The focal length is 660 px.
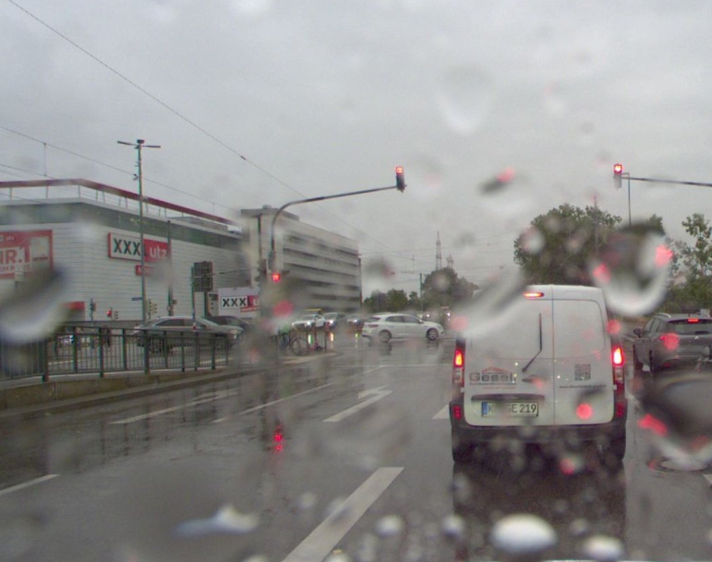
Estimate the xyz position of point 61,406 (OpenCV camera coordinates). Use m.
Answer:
(-4.44, 2.04, 12.41)

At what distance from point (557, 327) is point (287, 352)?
2075cm

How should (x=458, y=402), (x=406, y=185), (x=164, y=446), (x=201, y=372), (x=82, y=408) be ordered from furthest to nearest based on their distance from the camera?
(x=406, y=185), (x=201, y=372), (x=82, y=408), (x=164, y=446), (x=458, y=402)

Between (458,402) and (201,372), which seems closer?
(458,402)

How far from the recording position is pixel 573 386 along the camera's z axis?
5.91 metres

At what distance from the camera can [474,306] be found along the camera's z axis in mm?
6275

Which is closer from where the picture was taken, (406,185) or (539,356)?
(539,356)

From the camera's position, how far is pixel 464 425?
6.15 meters

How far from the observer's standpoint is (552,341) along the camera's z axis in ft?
19.5

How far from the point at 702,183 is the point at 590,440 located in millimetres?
18662

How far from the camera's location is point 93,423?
13.7 meters

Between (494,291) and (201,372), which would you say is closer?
(494,291)

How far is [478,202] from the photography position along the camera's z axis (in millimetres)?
6203

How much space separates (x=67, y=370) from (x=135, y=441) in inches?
95.1

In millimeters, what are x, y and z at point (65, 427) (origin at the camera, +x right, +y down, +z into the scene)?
(-4654, 2525, 13147)

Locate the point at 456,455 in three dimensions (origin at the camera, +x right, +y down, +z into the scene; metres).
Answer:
(0.96, 1.60, 6.08)

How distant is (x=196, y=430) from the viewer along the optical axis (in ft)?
58.0

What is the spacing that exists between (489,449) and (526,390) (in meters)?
0.65

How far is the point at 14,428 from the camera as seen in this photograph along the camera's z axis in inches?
434

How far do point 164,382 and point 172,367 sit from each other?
943 mm

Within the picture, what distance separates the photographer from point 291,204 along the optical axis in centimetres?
2533

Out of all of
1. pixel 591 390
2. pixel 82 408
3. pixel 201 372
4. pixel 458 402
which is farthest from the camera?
pixel 201 372

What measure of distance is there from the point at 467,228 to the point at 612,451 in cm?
249
